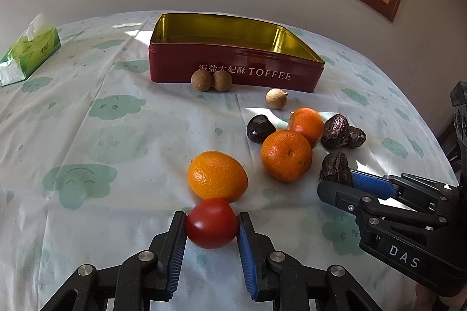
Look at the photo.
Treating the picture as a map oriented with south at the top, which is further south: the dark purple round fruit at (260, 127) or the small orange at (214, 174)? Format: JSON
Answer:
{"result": "the dark purple round fruit"}
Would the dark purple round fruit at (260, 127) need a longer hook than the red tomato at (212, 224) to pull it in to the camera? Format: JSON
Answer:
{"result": "yes"}
